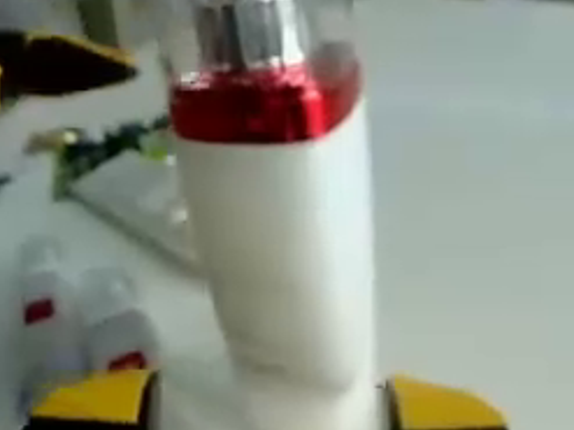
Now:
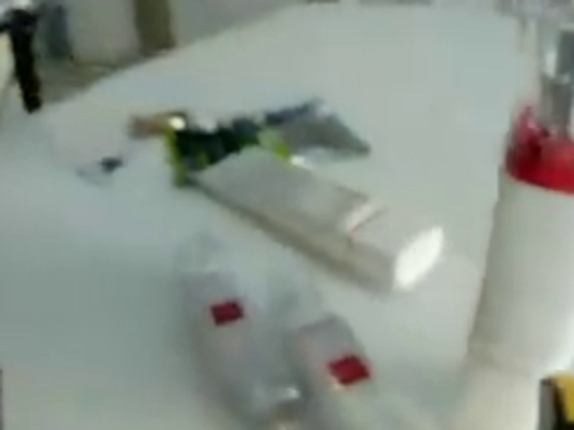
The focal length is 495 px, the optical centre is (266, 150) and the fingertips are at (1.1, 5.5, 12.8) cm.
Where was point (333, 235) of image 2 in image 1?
[168, 231]
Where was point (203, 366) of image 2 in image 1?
[19, 370]
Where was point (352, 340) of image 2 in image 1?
[145, 335]
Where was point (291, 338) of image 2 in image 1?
[88, 335]
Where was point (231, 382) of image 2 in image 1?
[27, 384]
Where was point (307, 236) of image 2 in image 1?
[155, 236]
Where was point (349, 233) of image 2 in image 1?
[179, 226]
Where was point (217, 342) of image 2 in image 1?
[23, 342]
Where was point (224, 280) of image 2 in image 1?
[46, 280]
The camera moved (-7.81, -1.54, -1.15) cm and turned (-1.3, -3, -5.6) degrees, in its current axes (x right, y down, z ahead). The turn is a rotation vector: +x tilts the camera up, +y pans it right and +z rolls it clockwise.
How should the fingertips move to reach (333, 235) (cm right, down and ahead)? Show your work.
In image 1: (168, 231)
Lens distortion: small
Without the rotation = (168, 231) rotated by (1.3, 3, 5.6) degrees = (188, 210)
Parallax in x = 188 - 333 = -145 px
Pixels from centre = 188 - 266 = -78 px
Depth = (focal length * move right - pixels from centre * move ahead) / parallax = (495 * (-7.81) - (-78) * (-1.15)) / (-145) = (-3865.95 - 89.7) / (-145) = -3955.65 / (-145) = 27.3 cm
Right of the camera = (x - centre x) * depth / focal length = (333 - 266) * 27.3 / 495 = 3.7 cm
Down from the camera = (y - centre y) * depth / focal length = (235 - 150) * 27.3 / 495 = 4.7 cm
From the fingertips = (right, down, depth) - fingertips = (3.7, 4.7, 27.3) - (1.1, 5.5, 12.8) = (2.6, -0.8, 14.5) cm
Is that point where the fingertips would close? no
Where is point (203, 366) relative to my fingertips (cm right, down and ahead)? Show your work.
In image 1: (19, 370)
Lens distortion: too large to triangulate
Depth: about 21.3 cm
Right of the camera: about -3.0 cm
Down from the camera: about 10.0 cm
From the fingertips = (right, down, depth) - fingertips = (-3.0, 10.0, 21.3) - (1.1, 5.5, 12.8) = (-4.1, 4.5, 8.5) cm
Is that point where the fingertips would close? no
